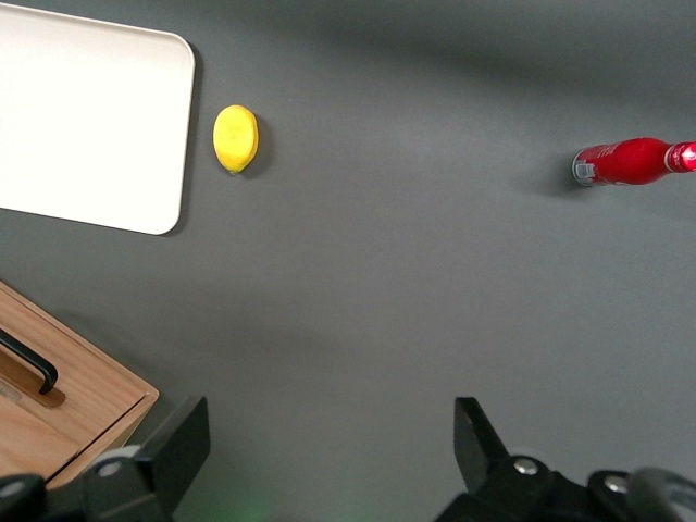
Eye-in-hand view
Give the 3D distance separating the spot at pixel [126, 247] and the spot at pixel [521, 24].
Just about 24.8 in.
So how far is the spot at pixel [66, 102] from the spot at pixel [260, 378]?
Best guess: 18.8 in.
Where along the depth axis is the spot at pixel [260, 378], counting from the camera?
Approximately 25.2 in.
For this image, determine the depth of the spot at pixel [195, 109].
Roughly 22.7 in.
